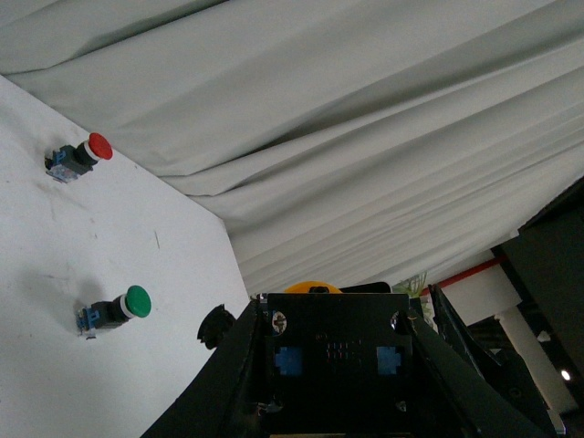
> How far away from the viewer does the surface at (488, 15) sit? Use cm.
About 60 cm
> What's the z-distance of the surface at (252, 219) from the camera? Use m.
About 1.01 m
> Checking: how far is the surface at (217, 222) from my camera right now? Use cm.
About 98 cm
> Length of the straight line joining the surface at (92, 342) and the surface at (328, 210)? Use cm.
About 75 cm
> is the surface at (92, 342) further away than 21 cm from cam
Yes
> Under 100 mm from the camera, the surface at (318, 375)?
Yes
